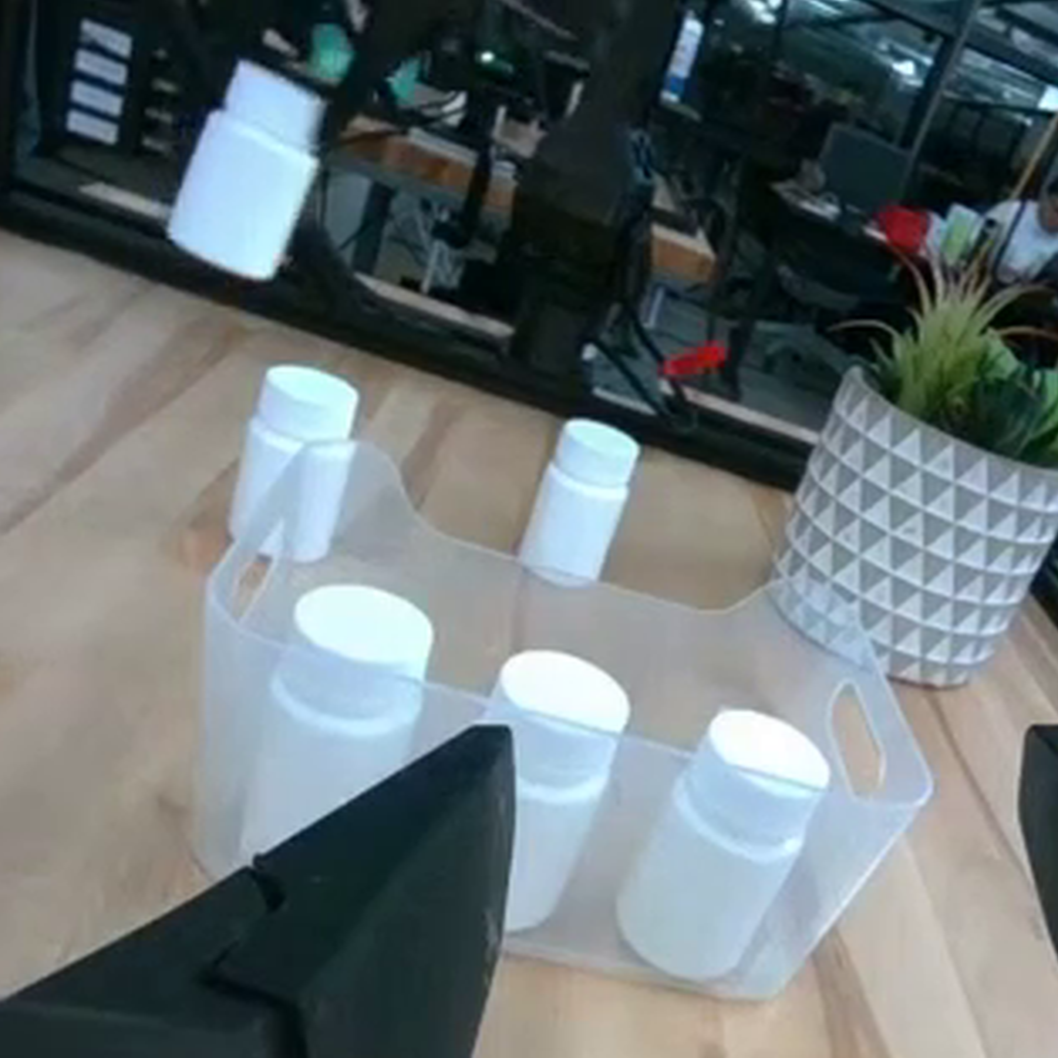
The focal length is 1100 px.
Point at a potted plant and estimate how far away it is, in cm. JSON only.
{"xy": [941, 480], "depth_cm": 51.0}
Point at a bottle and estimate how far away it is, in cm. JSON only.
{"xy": [716, 860], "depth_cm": 29.2}
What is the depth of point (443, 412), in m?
0.665
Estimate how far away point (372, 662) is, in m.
0.263
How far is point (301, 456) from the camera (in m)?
0.345
